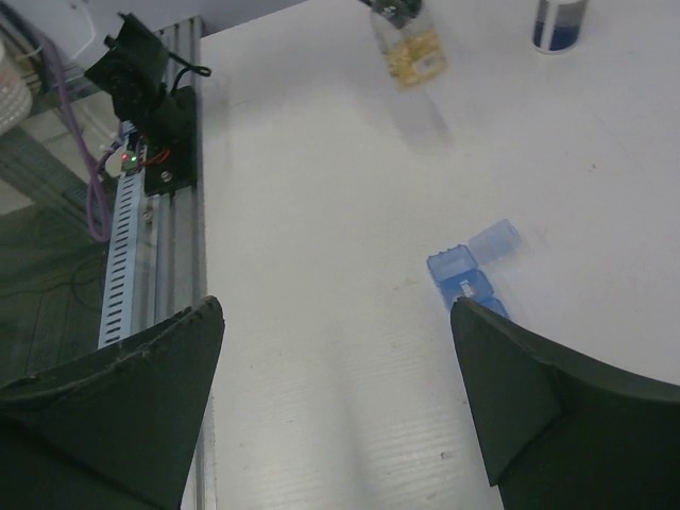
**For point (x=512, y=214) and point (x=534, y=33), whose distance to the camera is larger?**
Point (x=534, y=33)

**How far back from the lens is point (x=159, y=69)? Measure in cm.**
Approximately 48.0 centimeters

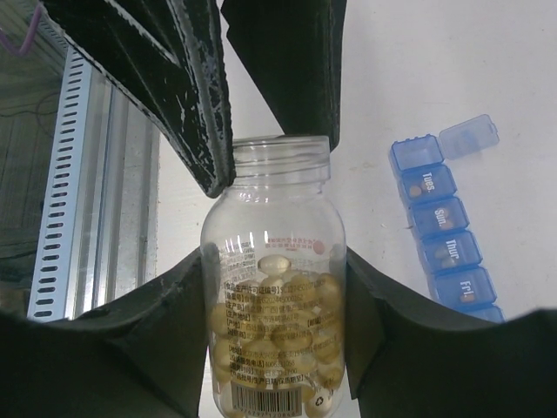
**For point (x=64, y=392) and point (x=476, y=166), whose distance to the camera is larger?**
Point (x=476, y=166)

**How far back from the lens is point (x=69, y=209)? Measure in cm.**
Approximately 33.9 centimeters

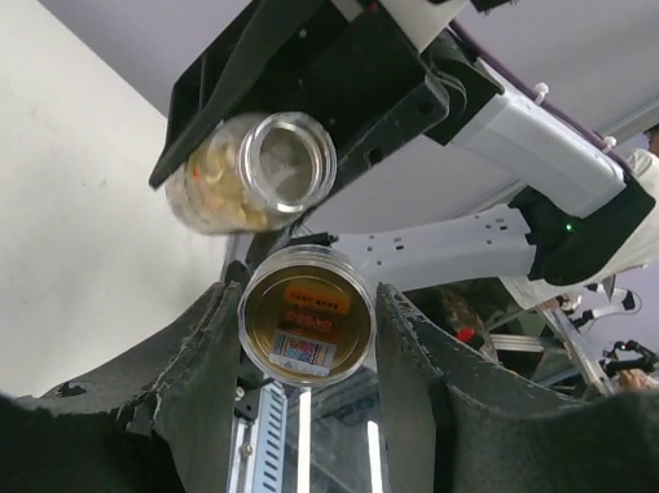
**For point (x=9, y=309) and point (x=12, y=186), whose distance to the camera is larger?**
Point (x=12, y=186)

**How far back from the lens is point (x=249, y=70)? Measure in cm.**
Approximately 21.6 centimeters

